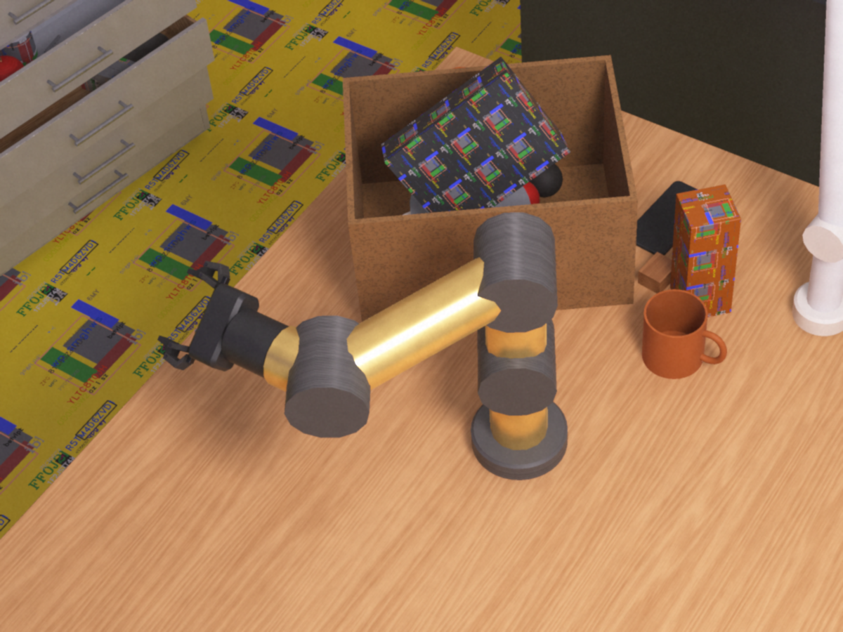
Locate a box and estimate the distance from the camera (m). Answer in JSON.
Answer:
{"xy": [706, 246], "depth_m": 2.425}

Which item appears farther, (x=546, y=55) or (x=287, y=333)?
(x=546, y=55)

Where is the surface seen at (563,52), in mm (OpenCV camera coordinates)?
(257, -477, 3160)

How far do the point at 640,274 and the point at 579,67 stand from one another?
32.2 centimetres

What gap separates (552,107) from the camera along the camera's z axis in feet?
8.726

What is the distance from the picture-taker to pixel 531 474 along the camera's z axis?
7.778 feet

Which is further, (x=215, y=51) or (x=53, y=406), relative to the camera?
(x=215, y=51)

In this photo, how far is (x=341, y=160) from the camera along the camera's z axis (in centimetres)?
410.7

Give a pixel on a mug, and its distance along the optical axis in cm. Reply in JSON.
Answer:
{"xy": [677, 335], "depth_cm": 252.3}

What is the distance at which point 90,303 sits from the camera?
3.870 metres

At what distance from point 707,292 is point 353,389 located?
2.211 feet

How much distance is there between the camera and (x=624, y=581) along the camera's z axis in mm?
2271

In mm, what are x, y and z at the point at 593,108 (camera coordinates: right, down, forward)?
(262, -316, 2666)

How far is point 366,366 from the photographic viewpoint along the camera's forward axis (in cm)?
208.3

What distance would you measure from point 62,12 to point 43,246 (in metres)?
0.538

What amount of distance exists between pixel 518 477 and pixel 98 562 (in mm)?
575

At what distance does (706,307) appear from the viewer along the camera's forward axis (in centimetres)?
243.8

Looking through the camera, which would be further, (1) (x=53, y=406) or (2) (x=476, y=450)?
(1) (x=53, y=406)

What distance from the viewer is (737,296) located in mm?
2568
